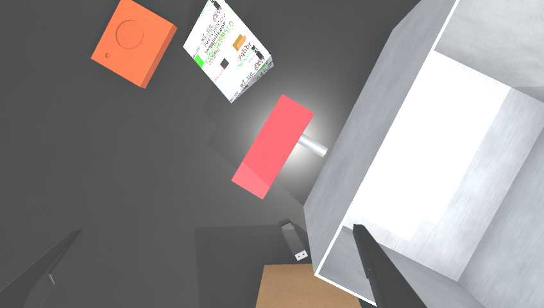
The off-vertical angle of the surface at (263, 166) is 90 deg.
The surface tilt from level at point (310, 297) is 90 deg.
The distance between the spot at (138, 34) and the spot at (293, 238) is 309 mm.
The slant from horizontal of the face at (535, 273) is 90 deg.
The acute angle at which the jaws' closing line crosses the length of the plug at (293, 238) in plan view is 64 deg.
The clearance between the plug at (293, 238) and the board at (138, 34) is 239 mm.
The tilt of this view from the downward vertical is 5 deg.
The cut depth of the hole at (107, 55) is 4 mm.
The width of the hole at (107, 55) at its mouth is 6 mm.
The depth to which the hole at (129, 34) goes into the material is 3 mm.
